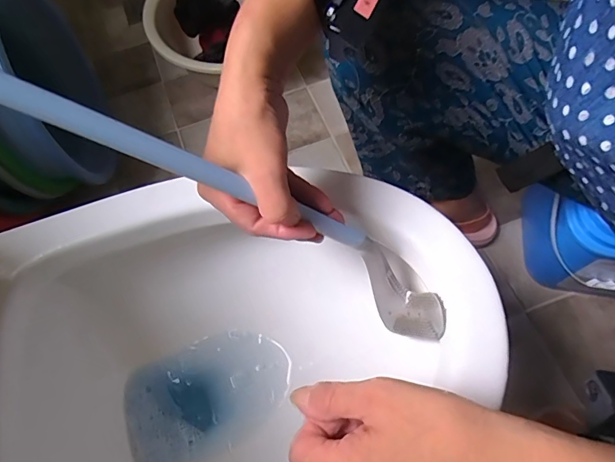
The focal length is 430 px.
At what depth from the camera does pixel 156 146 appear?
0.251 meters

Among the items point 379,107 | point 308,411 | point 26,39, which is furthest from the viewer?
point 26,39

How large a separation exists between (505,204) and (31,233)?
2.458 feet

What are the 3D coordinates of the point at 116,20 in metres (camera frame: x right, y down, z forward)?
(-0.512, -0.563, 1.121)

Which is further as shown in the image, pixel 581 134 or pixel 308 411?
pixel 581 134

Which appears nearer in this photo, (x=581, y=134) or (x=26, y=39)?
(x=581, y=134)

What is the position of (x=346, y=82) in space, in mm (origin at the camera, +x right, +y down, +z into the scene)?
(40, -155, 456)

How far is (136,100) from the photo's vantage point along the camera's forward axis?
94.9cm

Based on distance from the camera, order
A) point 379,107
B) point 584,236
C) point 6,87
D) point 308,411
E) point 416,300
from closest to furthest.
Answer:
point 6,87 → point 308,411 → point 416,300 → point 379,107 → point 584,236

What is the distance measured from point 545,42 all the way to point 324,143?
0.503 meters

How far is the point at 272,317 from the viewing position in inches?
19.87

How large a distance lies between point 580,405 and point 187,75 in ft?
3.133

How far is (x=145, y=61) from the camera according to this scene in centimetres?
99.7

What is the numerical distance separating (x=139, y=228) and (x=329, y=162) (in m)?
0.534

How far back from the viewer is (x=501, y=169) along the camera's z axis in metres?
0.500

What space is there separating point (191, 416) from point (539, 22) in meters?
0.539

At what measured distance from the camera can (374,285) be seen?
39.6cm

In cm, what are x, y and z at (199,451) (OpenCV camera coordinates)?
(-11.6, 23.5, 45.6)

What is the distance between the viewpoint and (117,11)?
1.115 m

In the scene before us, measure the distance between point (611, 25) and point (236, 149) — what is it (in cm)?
22.6

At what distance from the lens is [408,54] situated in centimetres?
41.4

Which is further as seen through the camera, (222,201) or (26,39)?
(26,39)

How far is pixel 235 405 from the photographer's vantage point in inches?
19.08
